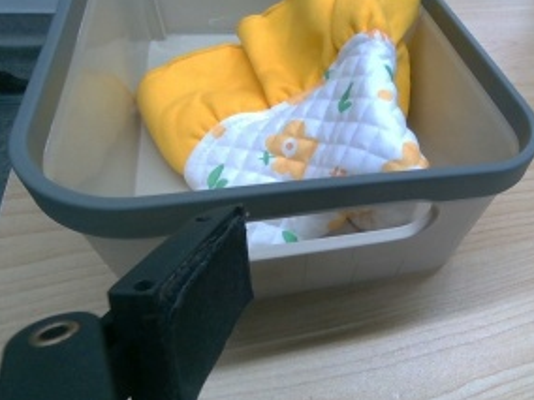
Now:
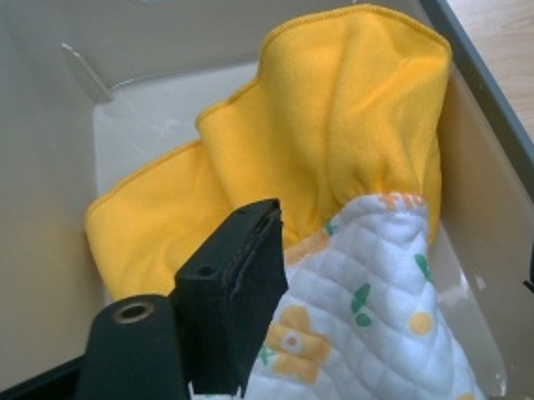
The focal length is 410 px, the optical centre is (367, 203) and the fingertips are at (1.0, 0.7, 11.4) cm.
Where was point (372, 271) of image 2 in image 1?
[355, 75]
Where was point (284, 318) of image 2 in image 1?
[286, 129]
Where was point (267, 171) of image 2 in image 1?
[285, 54]
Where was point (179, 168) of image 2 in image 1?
[219, 57]
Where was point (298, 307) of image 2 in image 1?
[298, 121]
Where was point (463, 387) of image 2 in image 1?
[411, 139]
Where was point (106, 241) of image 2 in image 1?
[155, 94]
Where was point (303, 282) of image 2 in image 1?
[303, 107]
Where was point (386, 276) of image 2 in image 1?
[365, 72]
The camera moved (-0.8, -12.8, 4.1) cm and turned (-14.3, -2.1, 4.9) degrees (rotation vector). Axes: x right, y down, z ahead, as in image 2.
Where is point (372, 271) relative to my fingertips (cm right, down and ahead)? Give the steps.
Match in image 1: (355, 75)
Lens distortion: small
With the camera's turn undone = (355, 75) rotated by (14.3, 2.1, -4.9) degrees = (353, -48)
Shift in y = -48 - 271 = -319 px
Pixels from centre = -48 - 203 = -251 px
Depth = (focal length * move down - pixels from centre * move ahead) / shift = (410 * (-12.8) - (-251) * 4.1) / (-319) = (-5248 - (-1029.1)) / (-319) = -4218.9 / (-319) = 13.2 cm
Right of the camera = (x - centre x) * depth / focal length = (372 - 367) * 13.2 / 410 = 0.2 cm
Down from the camera = (y - centre y) * depth / focal length = (271 - 203) * 13.2 / 410 = 2.2 cm
Offset = (right, down, depth) - fingertips = (0.2, 2.2, 13.2) - (1.0, 0.7, 11.4) = (-0.8, 1.5, 1.8) cm
Between the fingers? no
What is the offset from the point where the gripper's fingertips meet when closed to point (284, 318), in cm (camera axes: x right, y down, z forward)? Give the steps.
Match in image 1: (286, 129)
Lens distortion: small
With the camera's turn undone = (286, 129) rotated by (14.3, 2.1, -4.9) degrees = (285, 24)
Shift in y = 24 - 318 = -294 px
Pixels from centre = 24 - 203 = -179 px
Depth = (focal length * move down - pixels from centre * move ahead) / shift = (410 * (-12.8) - (-179) * 4.1) / (-294) = (-5248 - (-733.9)) / (-294) = -4514.1 / (-294) = 15.4 cm
Right of the camera = (x - centre x) * depth / focal length = (284 - 367) * 15.4 / 410 = -3.1 cm
Down from the camera = (y - centre y) * depth / focal length = (318 - 203) * 15.4 / 410 = 4.3 cm
Offset = (right, down, depth) - fingertips = (-3.1, 4.3, 15.4) - (1.0, 0.7, 11.4) = (-4.1, 3.6, 4.0) cm
Between the fingers? no
